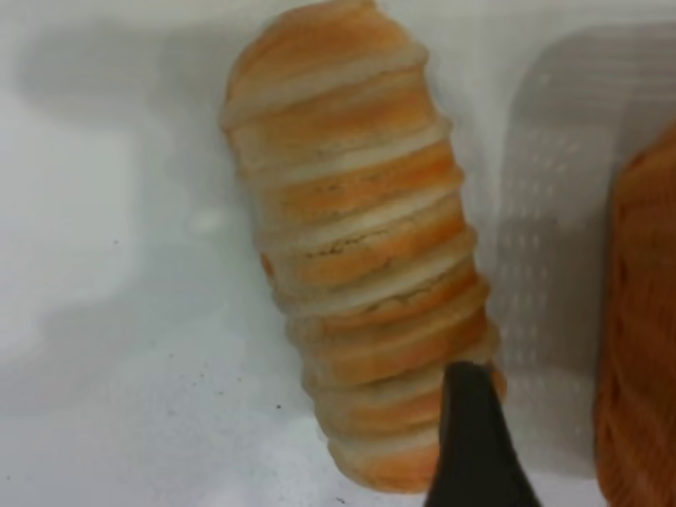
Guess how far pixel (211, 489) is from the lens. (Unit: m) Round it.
Roughly 0.18 metres.
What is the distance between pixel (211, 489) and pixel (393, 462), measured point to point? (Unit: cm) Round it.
Roughly 6 centimetres.
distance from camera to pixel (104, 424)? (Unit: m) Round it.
Roughly 0.17 metres.
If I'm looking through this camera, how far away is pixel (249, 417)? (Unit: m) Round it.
Roughly 0.18 metres.
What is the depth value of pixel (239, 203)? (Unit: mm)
Roughly 168 millimetres.
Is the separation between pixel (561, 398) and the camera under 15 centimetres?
No.
